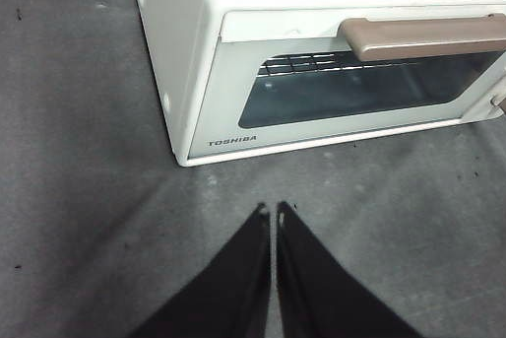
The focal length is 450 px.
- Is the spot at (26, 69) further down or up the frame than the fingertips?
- up
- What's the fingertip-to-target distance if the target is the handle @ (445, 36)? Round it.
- about 19cm
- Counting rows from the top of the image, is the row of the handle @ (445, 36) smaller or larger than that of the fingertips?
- smaller
